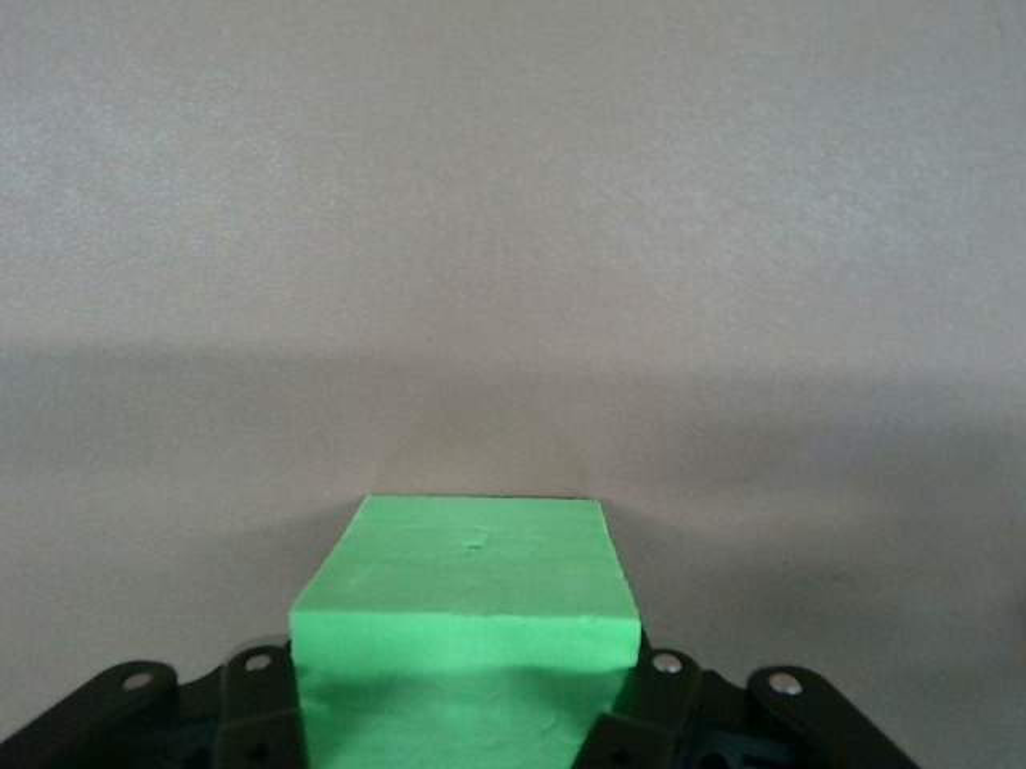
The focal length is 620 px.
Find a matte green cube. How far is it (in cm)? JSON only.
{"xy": [468, 625], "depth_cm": 10.5}
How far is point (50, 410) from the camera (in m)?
0.153
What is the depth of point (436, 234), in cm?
15.1
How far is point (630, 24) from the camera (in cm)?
14.5
